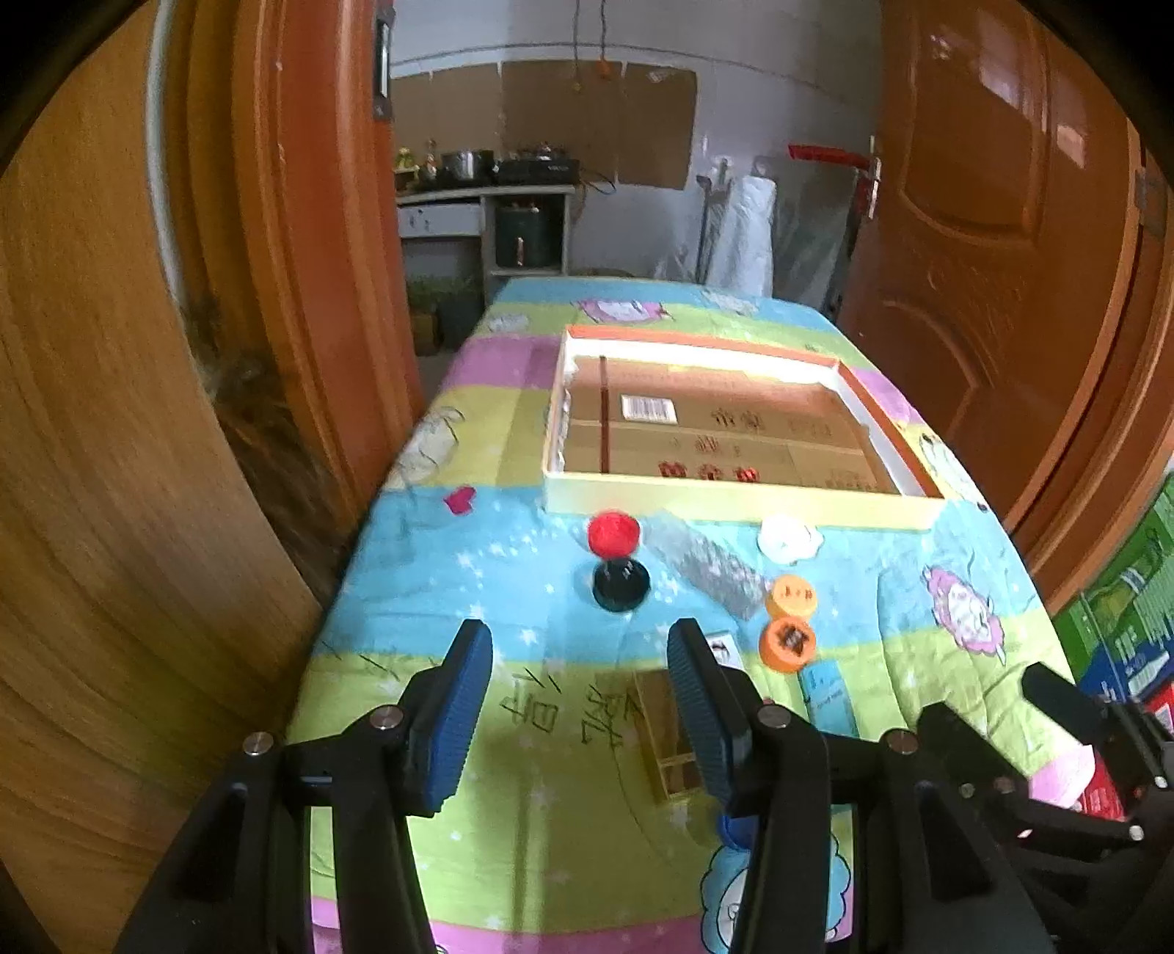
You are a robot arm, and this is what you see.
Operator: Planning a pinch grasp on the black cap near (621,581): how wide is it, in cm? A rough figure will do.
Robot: Around 3 cm, I'd say.
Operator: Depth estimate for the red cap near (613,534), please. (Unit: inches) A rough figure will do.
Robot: Its depth is about 10 in.
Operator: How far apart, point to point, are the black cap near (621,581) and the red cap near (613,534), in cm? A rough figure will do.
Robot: My estimate is 3 cm.
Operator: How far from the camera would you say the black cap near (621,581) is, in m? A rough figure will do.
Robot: Somewhere near 0.23 m.
